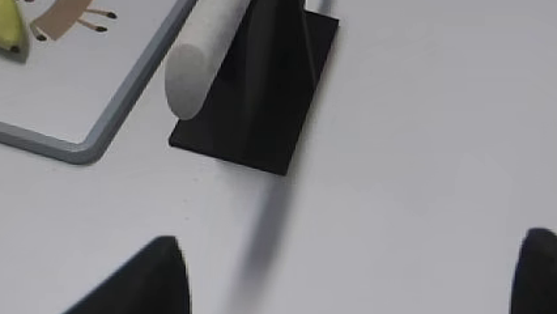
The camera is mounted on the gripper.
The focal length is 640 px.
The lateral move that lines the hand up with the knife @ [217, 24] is 5.7 centimetres to the left.
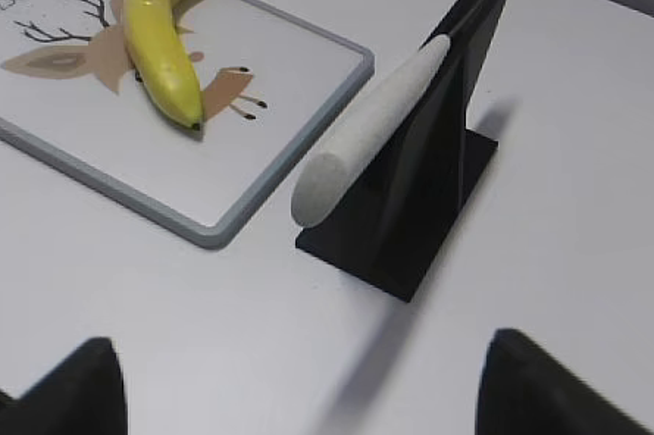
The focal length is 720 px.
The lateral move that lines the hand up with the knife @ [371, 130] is 2.9 centimetres to the right.
